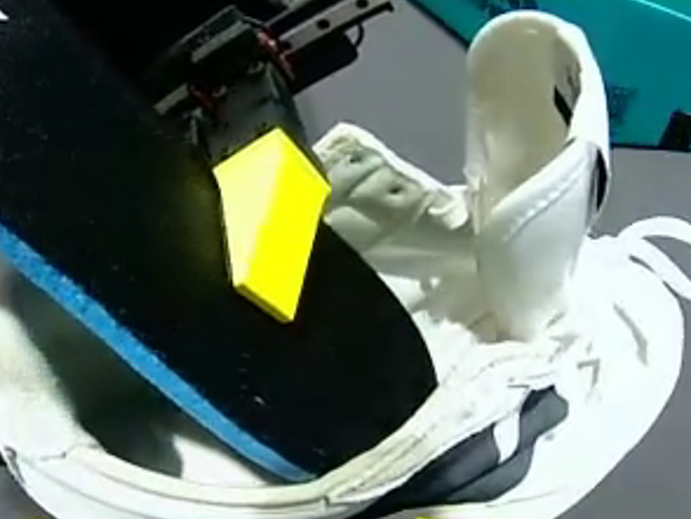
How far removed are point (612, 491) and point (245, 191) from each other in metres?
0.211

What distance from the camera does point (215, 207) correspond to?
11.0cm

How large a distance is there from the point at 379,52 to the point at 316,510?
0.433m

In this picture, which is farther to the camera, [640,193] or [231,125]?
[640,193]

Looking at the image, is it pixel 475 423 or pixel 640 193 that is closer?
pixel 475 423

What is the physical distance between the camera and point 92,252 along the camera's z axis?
2.89 inches

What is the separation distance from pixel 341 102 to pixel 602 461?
0.306 m

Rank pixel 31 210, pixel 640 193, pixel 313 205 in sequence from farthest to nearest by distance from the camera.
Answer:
pixel 640 193 > pixel 313 205 > pixel 31 210

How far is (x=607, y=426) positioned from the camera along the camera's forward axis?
16.7 cm

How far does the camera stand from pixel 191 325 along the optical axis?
0.087 m

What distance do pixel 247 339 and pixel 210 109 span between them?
84 mm

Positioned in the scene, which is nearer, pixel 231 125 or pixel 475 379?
pixel 475 379

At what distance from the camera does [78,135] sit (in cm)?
8.1

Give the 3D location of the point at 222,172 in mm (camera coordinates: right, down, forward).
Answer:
(-29, -21, 116)

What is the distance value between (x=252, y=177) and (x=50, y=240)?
54mm

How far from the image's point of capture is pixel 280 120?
0.121 metres

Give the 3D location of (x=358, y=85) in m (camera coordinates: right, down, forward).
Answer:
(0.016, -0.145, 0.400)

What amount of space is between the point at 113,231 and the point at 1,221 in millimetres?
22

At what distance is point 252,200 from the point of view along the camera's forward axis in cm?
10.9

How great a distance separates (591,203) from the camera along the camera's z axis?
101mm

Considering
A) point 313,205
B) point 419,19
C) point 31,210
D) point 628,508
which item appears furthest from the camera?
point 419,19

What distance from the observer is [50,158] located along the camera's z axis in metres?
0.072

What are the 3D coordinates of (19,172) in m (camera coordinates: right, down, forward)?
(-0.049, -0.016, 0.065)
